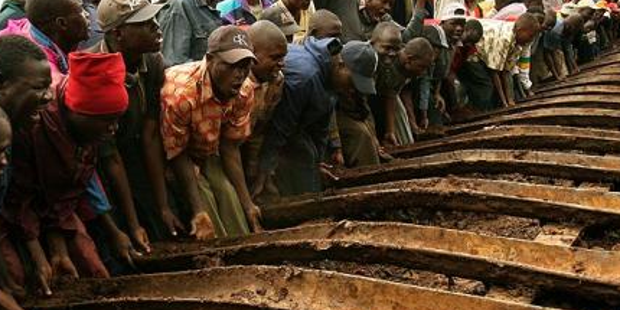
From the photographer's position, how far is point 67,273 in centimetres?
356

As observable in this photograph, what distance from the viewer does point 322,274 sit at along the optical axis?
2902 mm

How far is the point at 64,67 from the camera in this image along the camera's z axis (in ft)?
11.8

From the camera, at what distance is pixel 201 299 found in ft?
9.58

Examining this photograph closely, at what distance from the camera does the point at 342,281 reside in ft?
9.39

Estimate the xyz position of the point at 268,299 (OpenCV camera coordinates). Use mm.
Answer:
(-179, 628, 2828)

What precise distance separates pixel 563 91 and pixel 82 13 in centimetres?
748

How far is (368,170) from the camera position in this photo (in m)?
5.60

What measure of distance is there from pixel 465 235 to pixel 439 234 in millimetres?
147

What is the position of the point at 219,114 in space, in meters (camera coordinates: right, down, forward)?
(-0.57, -0.25, 4.13)

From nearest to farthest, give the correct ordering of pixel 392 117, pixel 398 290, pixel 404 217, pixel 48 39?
pixel 398 290, pixel 48 39, pixel 404 217, pixel 392 117

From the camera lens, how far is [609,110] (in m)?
6.94

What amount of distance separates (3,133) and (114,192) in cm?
156

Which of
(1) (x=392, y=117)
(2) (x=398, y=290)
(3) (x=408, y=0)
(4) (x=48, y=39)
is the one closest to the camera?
(2) (x=398, y=290)

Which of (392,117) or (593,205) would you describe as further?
(392,117)

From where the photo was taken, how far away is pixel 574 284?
2.92m

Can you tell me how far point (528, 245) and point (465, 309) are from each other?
0.94m

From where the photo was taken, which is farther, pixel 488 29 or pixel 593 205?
pixel 488 29

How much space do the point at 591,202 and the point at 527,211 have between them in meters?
0.48

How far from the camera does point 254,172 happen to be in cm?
506

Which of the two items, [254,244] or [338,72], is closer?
[254,244]

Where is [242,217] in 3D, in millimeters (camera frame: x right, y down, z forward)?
(-475, 439, 4613)

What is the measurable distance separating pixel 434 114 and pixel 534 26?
2.61m
